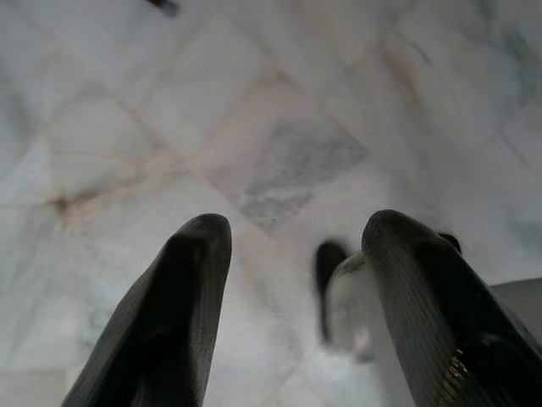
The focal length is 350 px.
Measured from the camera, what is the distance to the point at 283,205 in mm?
656

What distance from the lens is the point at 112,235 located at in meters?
0.66

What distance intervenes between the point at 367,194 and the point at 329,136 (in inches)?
5.28

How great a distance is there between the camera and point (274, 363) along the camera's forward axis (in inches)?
25.43

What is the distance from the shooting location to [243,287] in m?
0.65

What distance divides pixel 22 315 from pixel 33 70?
56.5 cm

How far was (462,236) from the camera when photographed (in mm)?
655

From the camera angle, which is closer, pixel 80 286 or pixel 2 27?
pixel 80 286

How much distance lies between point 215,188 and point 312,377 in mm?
401

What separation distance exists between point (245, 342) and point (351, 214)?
1.034 ft

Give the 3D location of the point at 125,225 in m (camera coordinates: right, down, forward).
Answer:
(-0.288, 0.040, 0.660)

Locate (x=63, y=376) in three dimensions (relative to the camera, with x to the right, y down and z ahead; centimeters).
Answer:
(-41.0, 33.2, 66.0)

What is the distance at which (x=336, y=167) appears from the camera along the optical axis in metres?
0.66

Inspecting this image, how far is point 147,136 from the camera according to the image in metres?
0.67

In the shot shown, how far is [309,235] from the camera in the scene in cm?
65.3

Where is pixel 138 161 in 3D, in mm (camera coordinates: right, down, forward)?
(-266, -83, 667)

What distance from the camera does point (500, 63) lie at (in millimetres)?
752

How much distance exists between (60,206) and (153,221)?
18.9cm

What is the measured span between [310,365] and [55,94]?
0.80 m

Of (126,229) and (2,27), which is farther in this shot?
(2,27)

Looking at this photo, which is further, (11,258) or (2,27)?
(2,27)
